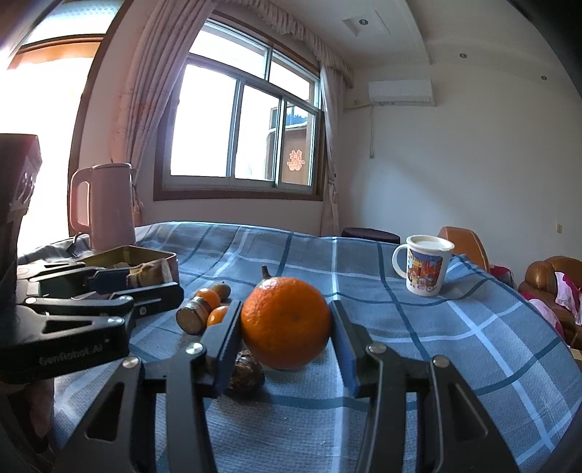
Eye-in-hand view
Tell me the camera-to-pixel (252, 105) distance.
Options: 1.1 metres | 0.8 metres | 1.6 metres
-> 1.6 metres
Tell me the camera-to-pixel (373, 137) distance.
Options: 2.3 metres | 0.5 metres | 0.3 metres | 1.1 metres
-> 2.3 metres
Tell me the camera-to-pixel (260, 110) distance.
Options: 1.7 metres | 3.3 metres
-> 1.7 metres
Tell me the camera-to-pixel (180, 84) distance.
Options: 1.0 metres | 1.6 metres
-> 1.0 metres
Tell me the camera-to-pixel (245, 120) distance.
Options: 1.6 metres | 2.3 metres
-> 1.6 metres
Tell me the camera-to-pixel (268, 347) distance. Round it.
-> 0.1 metres.
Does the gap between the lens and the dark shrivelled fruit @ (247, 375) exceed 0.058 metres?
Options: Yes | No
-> Yes
